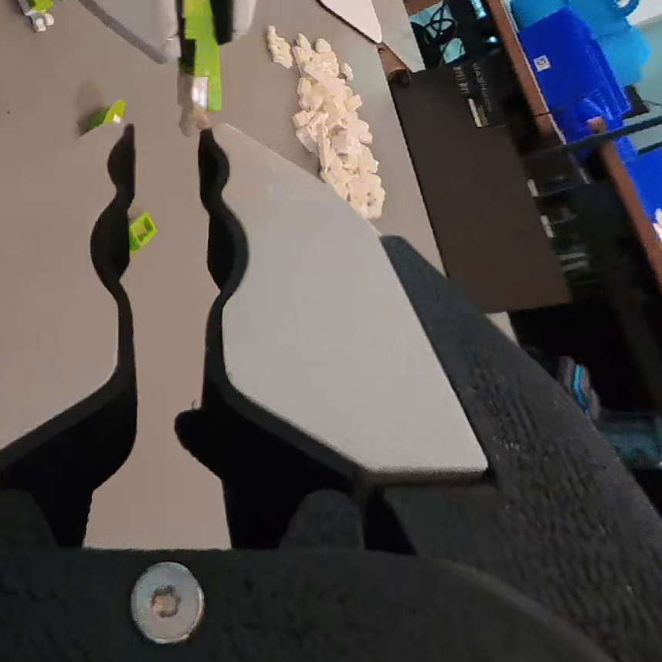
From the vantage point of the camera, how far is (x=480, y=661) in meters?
0.059

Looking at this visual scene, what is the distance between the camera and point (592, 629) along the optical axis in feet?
0.218

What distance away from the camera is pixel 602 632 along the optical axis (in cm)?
6.7

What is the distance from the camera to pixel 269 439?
2.89 inches

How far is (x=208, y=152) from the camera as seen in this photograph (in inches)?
4.38

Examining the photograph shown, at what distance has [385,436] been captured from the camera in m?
0.075

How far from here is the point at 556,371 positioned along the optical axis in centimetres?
56.2
